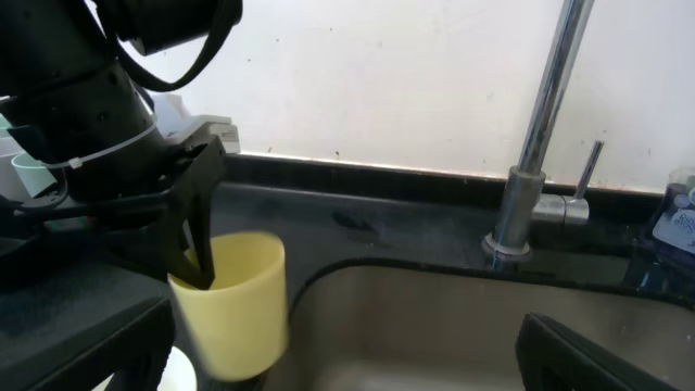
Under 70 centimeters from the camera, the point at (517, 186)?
Yes.
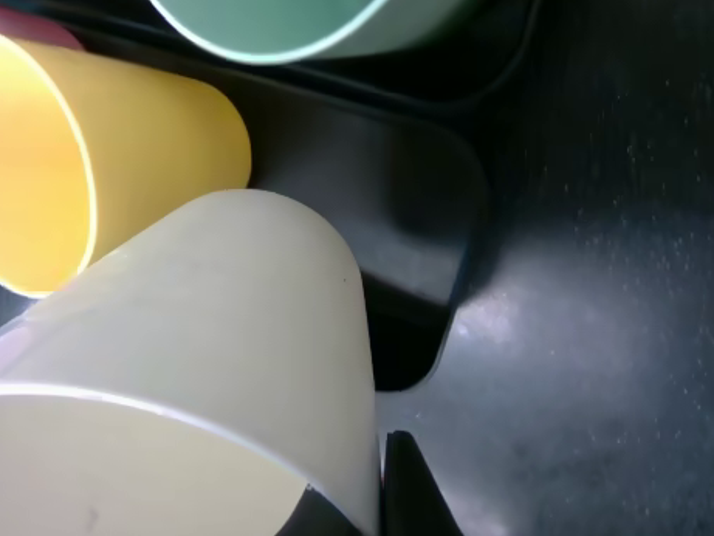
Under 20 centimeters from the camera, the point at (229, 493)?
Yes.
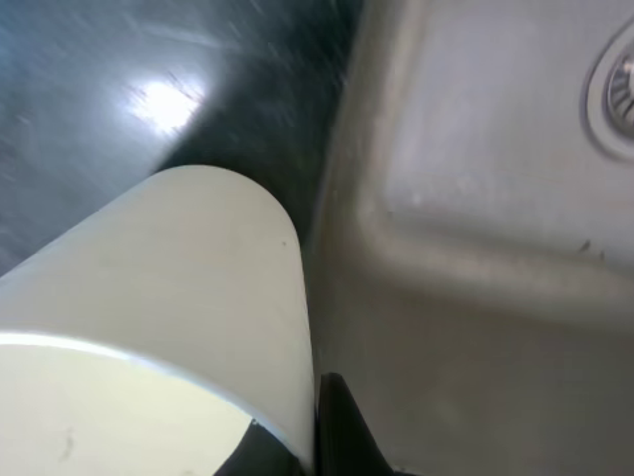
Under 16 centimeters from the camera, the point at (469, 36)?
No.
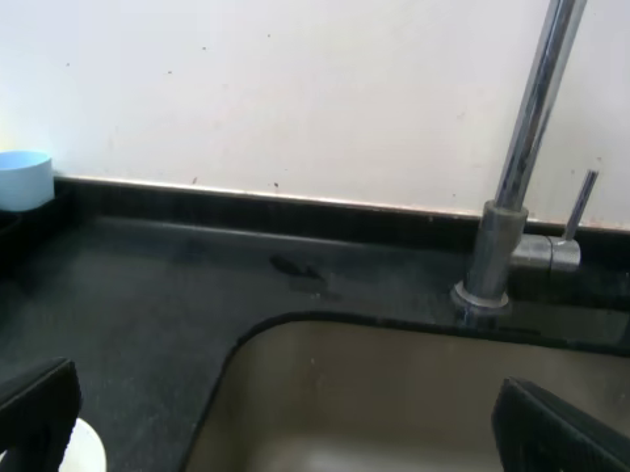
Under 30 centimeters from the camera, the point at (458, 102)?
No.
